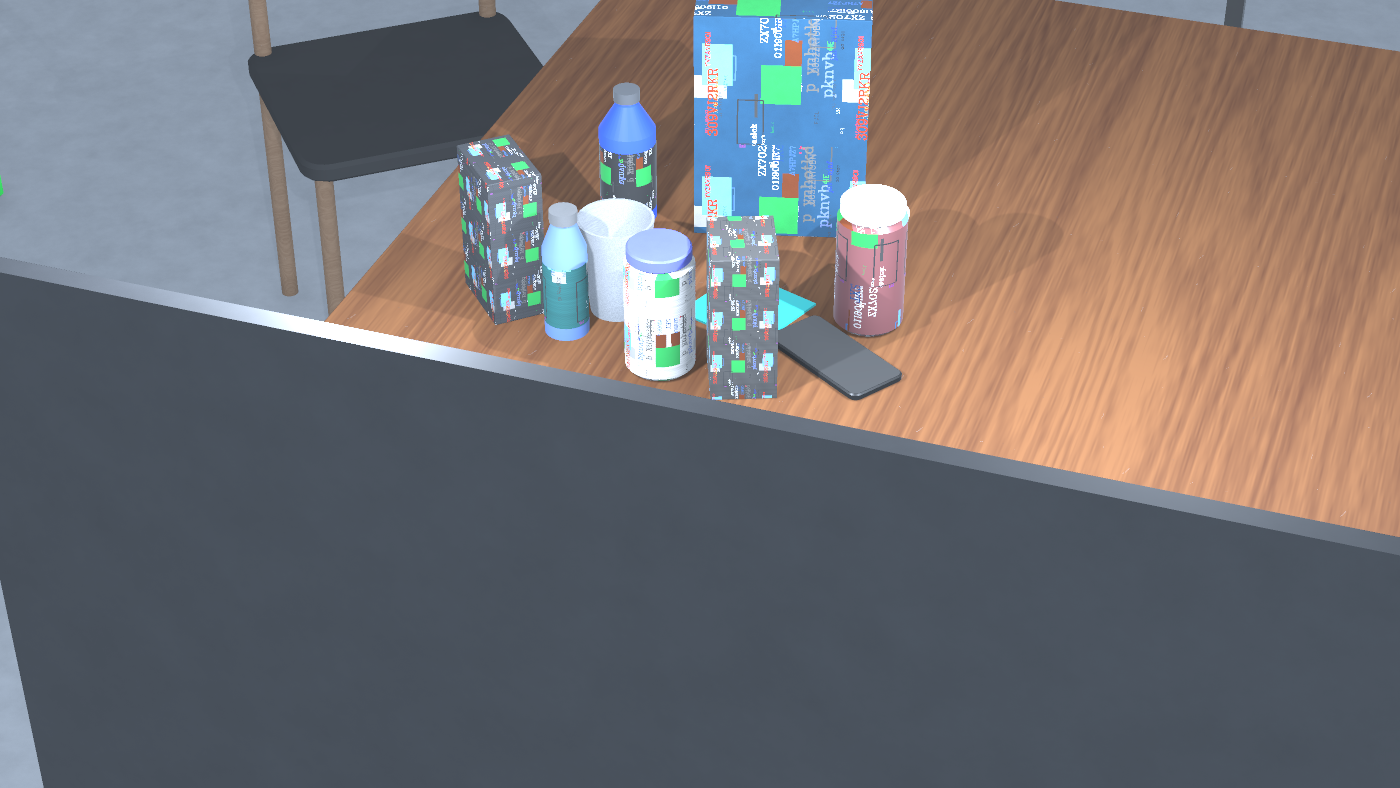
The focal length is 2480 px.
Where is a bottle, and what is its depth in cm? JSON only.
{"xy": [565, 275], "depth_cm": 259.5}
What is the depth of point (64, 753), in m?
2.269
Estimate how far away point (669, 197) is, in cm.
288.8
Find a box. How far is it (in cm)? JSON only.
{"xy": [742, 307], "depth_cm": 248.8}
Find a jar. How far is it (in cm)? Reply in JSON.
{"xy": [870, 260], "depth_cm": 258.7}
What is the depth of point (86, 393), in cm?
200.1
